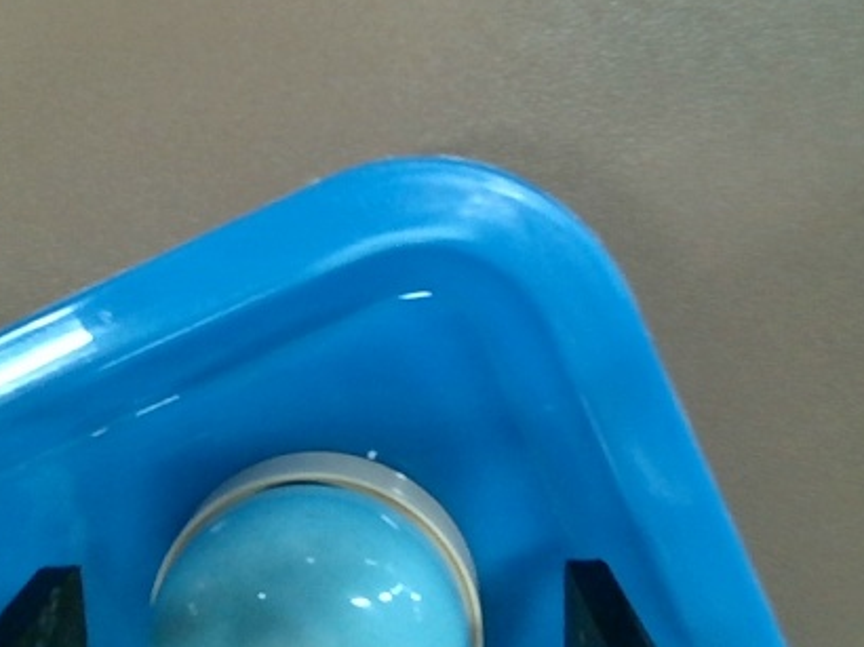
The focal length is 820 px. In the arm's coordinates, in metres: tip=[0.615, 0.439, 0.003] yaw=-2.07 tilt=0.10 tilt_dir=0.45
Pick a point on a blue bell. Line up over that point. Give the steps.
Blue bell: pixel (312, 614)
Going straight down, the gripper lands at: (324, 578)
Gap right in the picture ≈ 0.003 m
Gap up in the picture ≈ 0.009 m, ignoring height (the point only appears below the landing spot because of the viewpoint)
Picture right, in the arm's axes = (cos(yaw), sin(yaw)) = (cos(-2.07), sin(-2.07)) = (-0.479, -0.878)
Picture up, in the arm's axes = (-sin(yaw), cos(yaw)) = (0.878, -0.479)
Move = gap right · picture right + gap up · picture up = 0.003 · (-0.479, -0.878) + 0.009 · (0.878, -0.479) = (0.006, -0.007) m
New position = tip + move = (0.615, 0.439) + (0.006, -0.007) = (0.621, 0.432) m
Length of the move = √(0.006² + (-0.007)²) = 0.009 m
Lined up already (within 0.02 m)? 0.009 < 0.02, so yes
